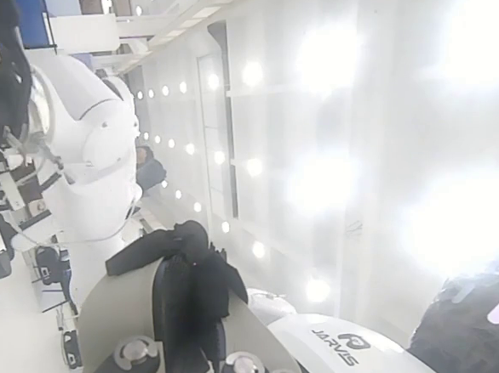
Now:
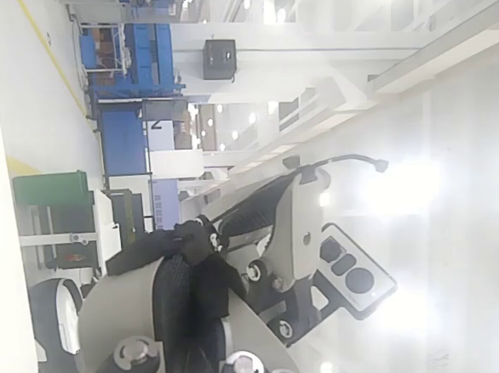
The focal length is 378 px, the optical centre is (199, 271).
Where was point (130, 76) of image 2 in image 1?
out of view
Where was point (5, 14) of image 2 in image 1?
out of view
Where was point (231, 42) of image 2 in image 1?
out of view
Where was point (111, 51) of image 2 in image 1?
out of view
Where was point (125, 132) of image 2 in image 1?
out of view
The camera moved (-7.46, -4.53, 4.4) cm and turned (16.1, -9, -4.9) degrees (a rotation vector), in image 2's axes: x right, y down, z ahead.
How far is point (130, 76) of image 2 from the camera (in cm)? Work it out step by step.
Same point in image 1: out of view, so can't triangulate
Estimated depth ≈ 567.1 cm
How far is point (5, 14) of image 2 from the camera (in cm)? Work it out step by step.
Same point in image 1: out of view, so can't triangulate
Estimated depth ≈ 279.5 cm
